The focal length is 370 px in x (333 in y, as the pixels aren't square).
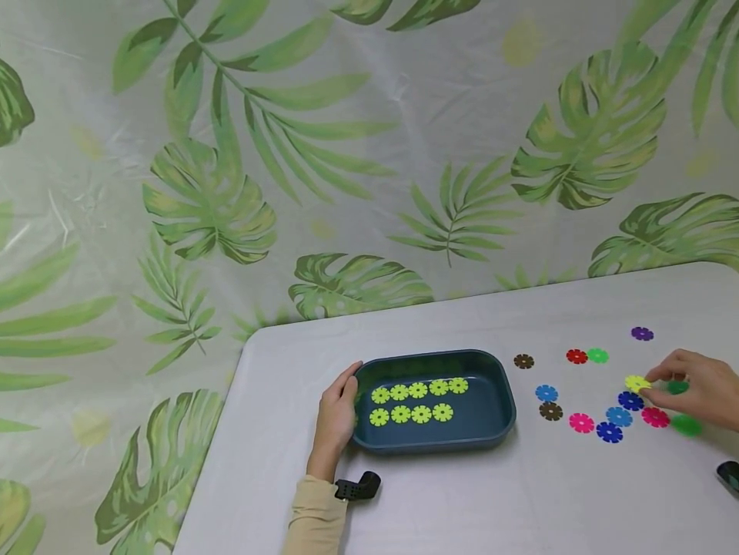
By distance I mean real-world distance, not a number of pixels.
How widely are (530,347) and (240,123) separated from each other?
62.6cm

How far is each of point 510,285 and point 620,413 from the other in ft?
1.039

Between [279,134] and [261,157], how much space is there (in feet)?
0.174

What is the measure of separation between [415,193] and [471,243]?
0.160 meters

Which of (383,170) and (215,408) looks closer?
(383,170)

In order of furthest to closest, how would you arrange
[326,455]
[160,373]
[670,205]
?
[670,205] > [160,373] > [326,455]

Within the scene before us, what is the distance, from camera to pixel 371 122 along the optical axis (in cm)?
52.6

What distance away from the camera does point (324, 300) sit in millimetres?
808

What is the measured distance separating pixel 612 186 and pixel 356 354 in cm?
55.6

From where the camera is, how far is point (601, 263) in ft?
2.394

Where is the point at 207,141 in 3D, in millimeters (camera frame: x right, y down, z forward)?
(-235, -218, 550)

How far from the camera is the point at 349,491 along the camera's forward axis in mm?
487

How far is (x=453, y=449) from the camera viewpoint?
537 millimetres

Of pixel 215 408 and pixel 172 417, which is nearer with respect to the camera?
pixel 172 417

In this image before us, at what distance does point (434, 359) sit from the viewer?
66.0cm

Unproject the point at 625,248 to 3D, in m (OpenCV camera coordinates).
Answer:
(0.497, -0.061, 0.706)

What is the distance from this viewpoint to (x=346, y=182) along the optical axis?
0.592 m

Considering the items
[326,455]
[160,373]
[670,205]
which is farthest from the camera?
[670,205]

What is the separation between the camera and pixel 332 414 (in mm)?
539

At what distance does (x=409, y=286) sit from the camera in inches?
30.48

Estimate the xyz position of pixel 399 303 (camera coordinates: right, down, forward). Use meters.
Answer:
(0.066, 0.063, 0.817)

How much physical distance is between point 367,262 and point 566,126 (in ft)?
1.327

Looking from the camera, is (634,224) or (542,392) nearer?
(542,392)
